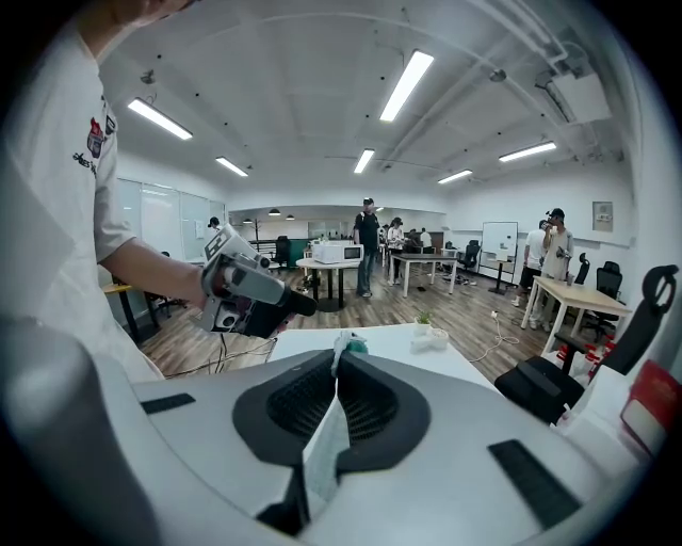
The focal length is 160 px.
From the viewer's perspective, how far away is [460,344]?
57.80 inches

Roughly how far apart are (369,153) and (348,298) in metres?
2.924

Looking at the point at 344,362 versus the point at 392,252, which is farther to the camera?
the point at 392,252

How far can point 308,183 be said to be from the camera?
468.9 centimetres

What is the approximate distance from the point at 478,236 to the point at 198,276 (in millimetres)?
6116

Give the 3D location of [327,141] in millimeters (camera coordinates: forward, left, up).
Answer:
(3485, 292, 3360)

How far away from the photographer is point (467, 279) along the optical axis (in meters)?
3.702

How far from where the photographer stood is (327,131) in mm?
3095

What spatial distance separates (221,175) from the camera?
4052 mm

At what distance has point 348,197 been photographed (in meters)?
4.920

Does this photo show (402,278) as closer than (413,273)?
Yes

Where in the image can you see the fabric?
(328, 433)

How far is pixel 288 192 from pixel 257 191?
1.046 meters

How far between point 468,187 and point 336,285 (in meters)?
5.376

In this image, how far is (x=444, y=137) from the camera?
2.552 meters

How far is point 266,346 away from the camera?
5.287 ft

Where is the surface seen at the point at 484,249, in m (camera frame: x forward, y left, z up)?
(3.888, -4.400, 0.688)

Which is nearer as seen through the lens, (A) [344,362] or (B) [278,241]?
(A) [344,362]
